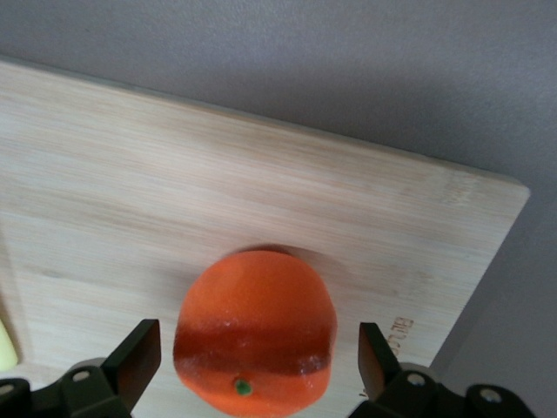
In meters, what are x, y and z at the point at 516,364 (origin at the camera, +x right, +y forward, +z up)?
(0.146, 0.208, -0.094)

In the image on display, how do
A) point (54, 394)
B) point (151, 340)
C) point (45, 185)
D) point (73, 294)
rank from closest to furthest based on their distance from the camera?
point (54, 394), point (151, 340), point (45, 185), point (73, 294)

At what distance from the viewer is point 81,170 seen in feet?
0.525

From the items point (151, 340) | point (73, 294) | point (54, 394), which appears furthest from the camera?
point (73, 294)

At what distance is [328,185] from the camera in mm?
155

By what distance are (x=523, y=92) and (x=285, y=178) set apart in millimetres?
110

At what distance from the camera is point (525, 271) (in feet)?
0.593

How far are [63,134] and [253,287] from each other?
0.368ft

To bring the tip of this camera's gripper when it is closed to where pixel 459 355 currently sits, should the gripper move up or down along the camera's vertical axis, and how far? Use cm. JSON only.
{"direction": "down", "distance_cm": 2.6}

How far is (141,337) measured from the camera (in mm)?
134

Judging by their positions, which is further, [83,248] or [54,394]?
[83,248]

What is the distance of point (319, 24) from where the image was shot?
0.139m

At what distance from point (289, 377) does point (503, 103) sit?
0.147 meters

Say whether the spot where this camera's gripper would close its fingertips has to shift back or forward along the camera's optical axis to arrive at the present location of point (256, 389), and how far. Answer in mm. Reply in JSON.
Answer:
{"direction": "back", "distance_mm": 34}

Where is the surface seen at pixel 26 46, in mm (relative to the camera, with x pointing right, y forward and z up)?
(-113, 149, 74)

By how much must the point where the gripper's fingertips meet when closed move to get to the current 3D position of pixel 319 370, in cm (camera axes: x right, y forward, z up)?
(2.6, -3.0, -0.1)

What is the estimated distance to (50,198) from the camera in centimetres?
16.7

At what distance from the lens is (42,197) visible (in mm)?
167

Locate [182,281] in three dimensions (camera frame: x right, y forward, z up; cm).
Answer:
(-5.4, 18.3, -3.8)

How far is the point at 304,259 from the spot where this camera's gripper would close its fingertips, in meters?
0.045

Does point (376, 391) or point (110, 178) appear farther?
point (110, 178)

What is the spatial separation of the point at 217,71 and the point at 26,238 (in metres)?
0.135

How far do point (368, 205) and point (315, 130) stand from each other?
4.3 cm

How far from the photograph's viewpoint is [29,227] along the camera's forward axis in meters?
0.175

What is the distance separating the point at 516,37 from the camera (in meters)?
0.137

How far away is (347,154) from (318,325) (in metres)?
0.074
